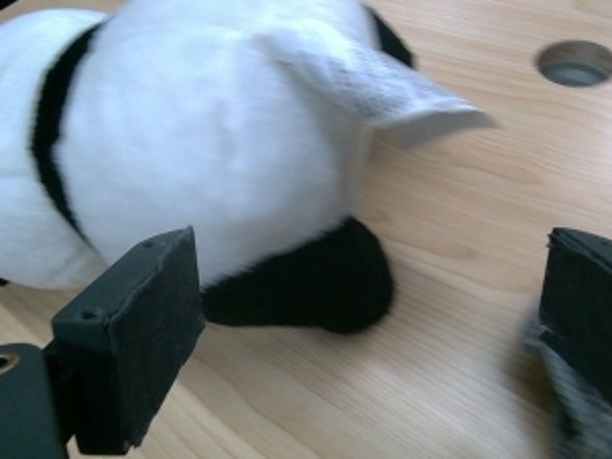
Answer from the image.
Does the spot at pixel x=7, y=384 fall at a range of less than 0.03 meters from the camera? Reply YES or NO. NO
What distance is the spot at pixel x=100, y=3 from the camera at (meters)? 0.45
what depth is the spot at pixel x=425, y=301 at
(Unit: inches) 8
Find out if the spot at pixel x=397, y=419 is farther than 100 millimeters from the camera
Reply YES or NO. YES
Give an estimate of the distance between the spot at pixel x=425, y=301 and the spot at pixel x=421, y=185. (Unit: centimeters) 7
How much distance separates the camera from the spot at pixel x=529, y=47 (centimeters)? 29
